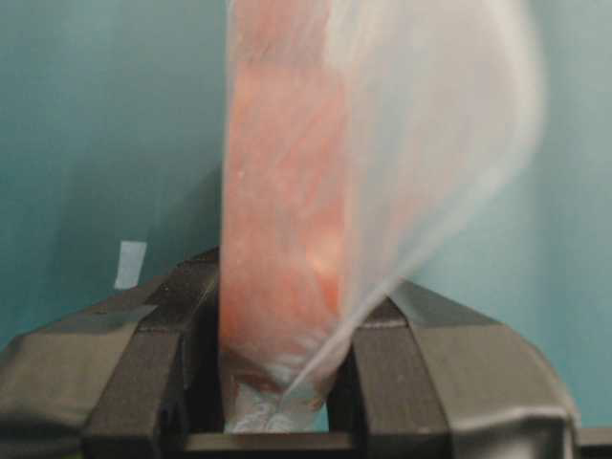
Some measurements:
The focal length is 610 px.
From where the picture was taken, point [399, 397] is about 7.5cm away.
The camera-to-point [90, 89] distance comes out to 20.2cm.
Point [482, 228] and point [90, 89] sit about 13.9cm from each other.
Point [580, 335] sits 19.2cm from the camera.
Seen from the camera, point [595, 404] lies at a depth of 18.5cm.
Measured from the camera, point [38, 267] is 18.0cm away.
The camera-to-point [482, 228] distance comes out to 20.6cm.
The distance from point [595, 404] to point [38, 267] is 17.3cm.
